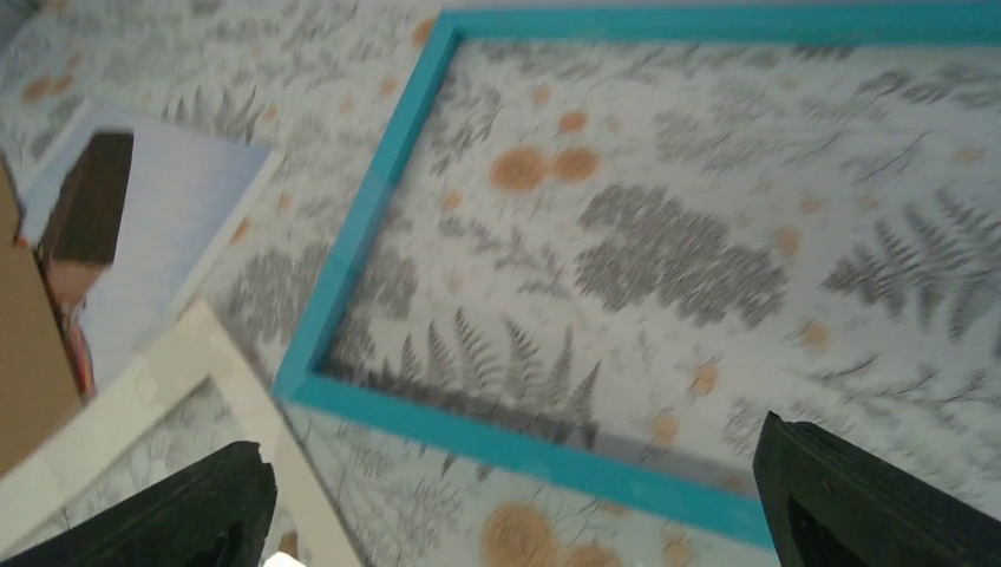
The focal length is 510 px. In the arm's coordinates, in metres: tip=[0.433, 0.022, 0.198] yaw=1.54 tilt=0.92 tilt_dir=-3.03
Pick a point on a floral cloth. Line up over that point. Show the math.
Floral cloth: at (689, 233)
Going straight down, the gripper lands at: (587, 513)
Offset right in the image ≈ 0.073 m
Offset up in the image ≈ 0.156 m
Image right, in the arm's axes = (cos(yaw), sin(yaw)) = (cos(1.54), sin(1.54)) = (0.031, 1.000)
Image up, in the arm's axes = (-sin(yaw), cos(yaw)) = (-1.000, 0.031)
Move = offset right * image right + offset up * image up = 0.073 * (0.031, 1.000) + 0.156 * (-1.000, 0.031) = (-0.154, 0.078) m
New position = tip + move = (0.433, 0.022) + (-0.154, 0.078) = (0.279, 0.100) m
Distance to move = sqrt((-0.154)^2 + 0.078^2) = 0.173 m
Already lined up (within 0.02 m)? 0.173 >= 0.02, so no
